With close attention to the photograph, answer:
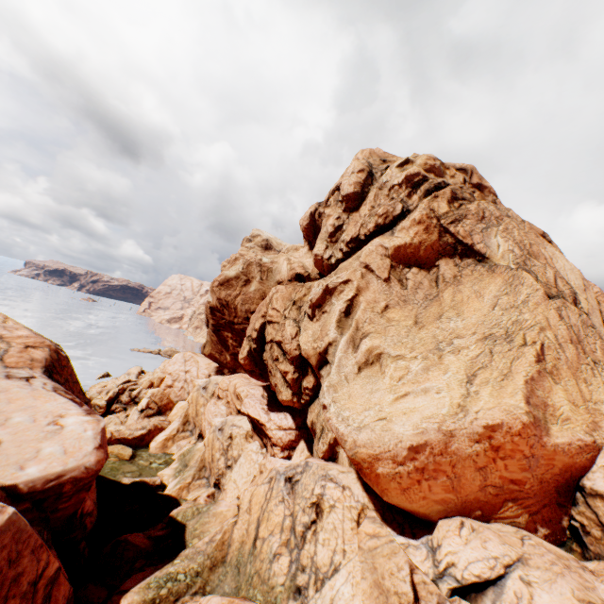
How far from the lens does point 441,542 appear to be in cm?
1193

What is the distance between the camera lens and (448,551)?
37.5 feet

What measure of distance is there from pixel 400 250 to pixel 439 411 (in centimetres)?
1020

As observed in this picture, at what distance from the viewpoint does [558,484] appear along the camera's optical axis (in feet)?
43.0

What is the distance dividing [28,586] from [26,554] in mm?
907

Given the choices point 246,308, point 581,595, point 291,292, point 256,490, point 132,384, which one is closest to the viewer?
point 581,595

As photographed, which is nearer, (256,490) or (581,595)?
(581,595)

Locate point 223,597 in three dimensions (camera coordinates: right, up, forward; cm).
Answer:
(-302, -1133, 1156)

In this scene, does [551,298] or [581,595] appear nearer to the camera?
[581,595]

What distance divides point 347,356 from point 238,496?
12.3 metres

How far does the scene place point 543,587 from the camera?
9570mm

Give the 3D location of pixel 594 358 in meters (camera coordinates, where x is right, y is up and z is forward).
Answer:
(15.72, -3.02, 16.25)

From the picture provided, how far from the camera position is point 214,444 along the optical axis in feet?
92.1

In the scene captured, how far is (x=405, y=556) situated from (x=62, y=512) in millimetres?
14380

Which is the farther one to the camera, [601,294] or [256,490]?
[601,294]

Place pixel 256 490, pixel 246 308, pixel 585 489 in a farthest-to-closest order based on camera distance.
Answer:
pixel 246 308, pixel 256 490, pixel 585 489

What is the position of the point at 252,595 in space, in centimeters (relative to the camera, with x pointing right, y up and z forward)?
(-205, -1211, 1248)

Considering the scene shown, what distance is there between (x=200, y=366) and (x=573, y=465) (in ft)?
137

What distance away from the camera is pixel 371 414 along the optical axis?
1291 centimetres

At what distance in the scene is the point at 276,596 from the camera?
12.1m

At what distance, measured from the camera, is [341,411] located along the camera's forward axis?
13367 mm

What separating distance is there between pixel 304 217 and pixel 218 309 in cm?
1450

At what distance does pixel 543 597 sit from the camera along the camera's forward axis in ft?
30.7
